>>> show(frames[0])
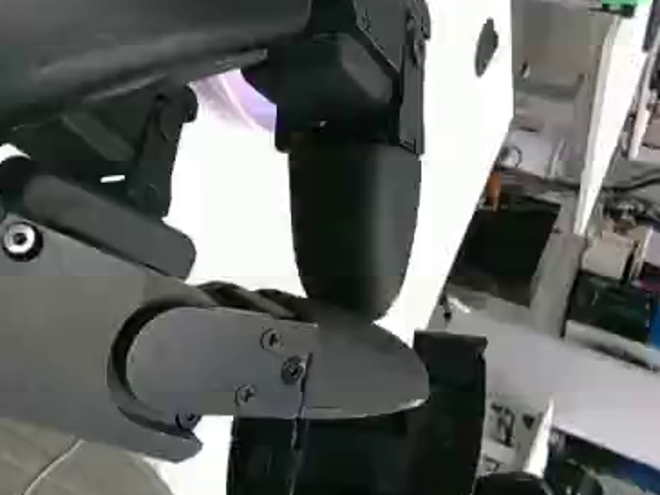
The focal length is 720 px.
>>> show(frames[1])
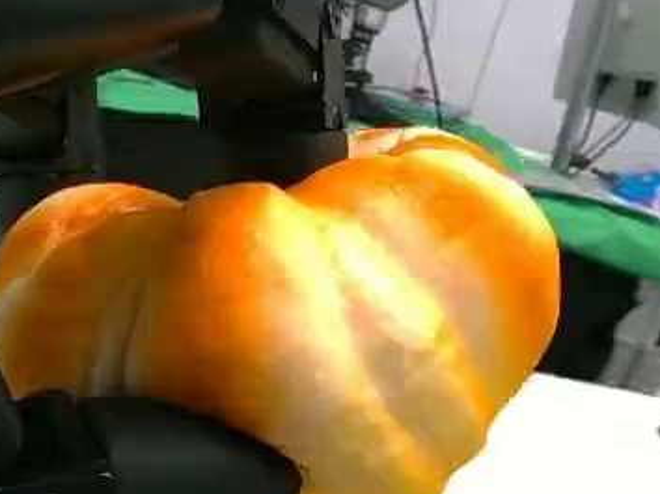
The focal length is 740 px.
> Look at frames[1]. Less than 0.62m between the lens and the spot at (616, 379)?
No
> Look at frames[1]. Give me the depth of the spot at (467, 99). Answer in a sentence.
The camera is 2.11m from the spot at (467, 99).
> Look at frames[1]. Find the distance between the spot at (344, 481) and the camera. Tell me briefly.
0.11m, roughly.
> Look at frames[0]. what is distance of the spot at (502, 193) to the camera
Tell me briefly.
Around 2.90m.
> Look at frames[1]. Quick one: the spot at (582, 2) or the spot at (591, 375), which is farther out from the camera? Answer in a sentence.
It would be the spot at (582, 2).
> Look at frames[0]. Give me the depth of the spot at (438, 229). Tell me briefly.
Roughly 0.77m from the viewpoint.
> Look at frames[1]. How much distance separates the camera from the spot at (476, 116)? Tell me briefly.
Looks like 2.13m.
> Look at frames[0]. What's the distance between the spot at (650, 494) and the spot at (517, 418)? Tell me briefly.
About 1.22m.
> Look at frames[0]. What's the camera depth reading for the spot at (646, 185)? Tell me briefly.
2.43m from the camera.
